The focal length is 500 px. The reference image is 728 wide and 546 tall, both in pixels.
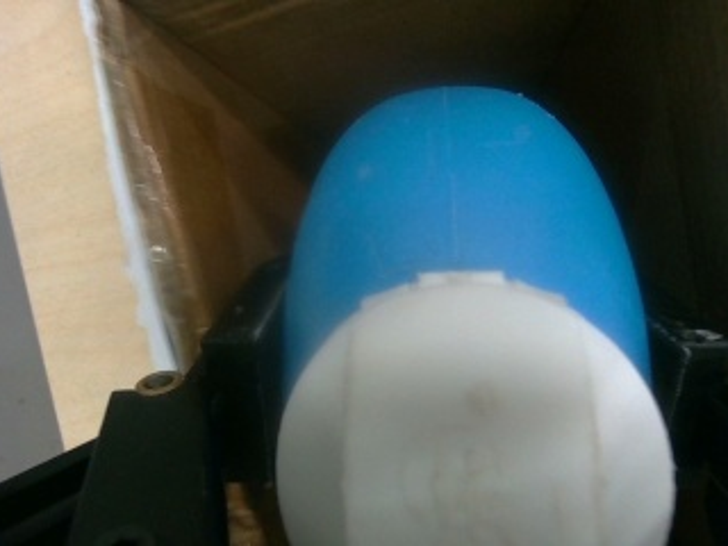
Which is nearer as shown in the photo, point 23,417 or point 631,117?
point 631,117

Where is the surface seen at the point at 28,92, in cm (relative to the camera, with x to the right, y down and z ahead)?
(-19.4, -10.5, 29.6)

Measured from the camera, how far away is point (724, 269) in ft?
0.254

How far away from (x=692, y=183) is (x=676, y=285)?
20mm

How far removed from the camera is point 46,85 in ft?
0.961

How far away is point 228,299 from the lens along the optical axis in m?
0.084

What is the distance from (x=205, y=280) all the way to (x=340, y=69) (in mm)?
71

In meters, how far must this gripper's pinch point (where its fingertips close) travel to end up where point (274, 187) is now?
0.056

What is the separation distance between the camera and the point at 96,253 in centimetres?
29.0

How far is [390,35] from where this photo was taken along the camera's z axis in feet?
0.378

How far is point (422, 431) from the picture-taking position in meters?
0.058

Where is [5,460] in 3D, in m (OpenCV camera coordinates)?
(-0.763, 0.401, 1.095)

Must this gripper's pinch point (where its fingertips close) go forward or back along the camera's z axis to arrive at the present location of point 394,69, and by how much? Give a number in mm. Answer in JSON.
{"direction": "forward", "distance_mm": 20}

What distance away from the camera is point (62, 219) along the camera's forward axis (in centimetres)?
29.5

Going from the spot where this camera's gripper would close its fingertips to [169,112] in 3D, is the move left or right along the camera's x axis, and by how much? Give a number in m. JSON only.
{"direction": "left", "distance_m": 0.052}

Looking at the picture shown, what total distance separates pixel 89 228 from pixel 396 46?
0.237 metres

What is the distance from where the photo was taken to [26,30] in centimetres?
29.4

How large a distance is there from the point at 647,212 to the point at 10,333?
1256 mm

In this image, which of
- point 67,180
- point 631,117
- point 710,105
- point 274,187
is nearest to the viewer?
point 710,105

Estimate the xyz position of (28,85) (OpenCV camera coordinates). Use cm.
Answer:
(-19.3, -10.9, 29.6)

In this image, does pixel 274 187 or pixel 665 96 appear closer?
pixel 665 96

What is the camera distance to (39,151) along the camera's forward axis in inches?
11.65

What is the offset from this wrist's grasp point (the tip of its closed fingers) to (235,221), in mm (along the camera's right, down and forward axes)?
(-41, -17, -18)

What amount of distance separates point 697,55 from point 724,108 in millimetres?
12

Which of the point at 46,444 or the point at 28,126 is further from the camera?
the point at 46,444

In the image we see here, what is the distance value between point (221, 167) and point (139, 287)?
0.633 feet

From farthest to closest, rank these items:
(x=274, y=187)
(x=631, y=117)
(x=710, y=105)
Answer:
(x=274, y=187) > (x=631, y=117) > (x=710, y=105)
